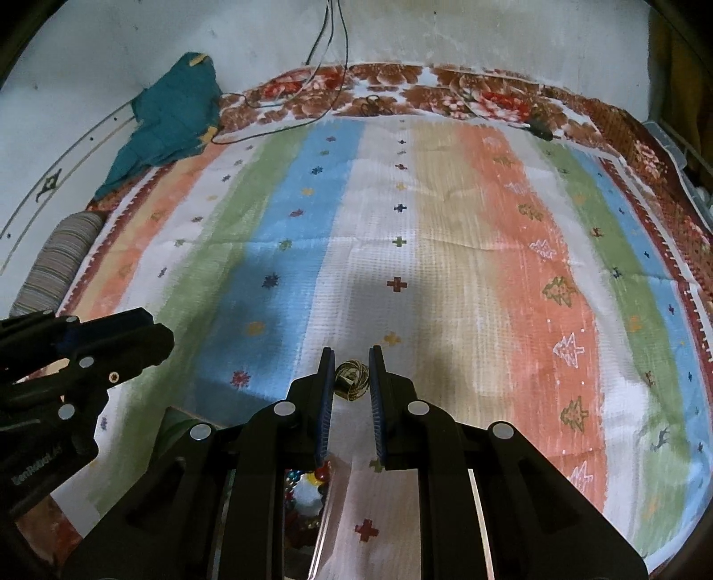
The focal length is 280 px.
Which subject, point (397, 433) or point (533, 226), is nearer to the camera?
point (397, 433)

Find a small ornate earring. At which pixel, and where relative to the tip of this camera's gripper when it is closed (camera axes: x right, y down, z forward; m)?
[351, 379], offset (-0.003, 0.006, -0.002)

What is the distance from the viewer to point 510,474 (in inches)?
1.91

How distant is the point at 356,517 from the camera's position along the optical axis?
0.157 meters

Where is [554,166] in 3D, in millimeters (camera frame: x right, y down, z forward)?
(395, -249, 397)

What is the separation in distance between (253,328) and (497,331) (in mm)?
247

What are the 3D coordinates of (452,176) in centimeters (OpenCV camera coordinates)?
(15.0, -18.1, 38.4)

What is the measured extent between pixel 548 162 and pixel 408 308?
45.4cm

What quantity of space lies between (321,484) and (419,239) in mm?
269

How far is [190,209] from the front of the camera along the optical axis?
41.9cm

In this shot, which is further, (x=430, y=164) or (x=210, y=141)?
(x=210, y=141)

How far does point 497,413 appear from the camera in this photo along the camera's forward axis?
0.645 feet

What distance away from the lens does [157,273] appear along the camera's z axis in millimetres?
335

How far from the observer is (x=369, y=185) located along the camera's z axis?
0.384 metres

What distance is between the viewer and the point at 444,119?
0.518 metres

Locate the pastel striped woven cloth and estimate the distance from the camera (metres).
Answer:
[445, 232], 0.312 metres

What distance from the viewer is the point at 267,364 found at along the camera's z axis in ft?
0.819

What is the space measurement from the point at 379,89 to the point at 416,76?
0.127m

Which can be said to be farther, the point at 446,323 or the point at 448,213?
the point at 448,213
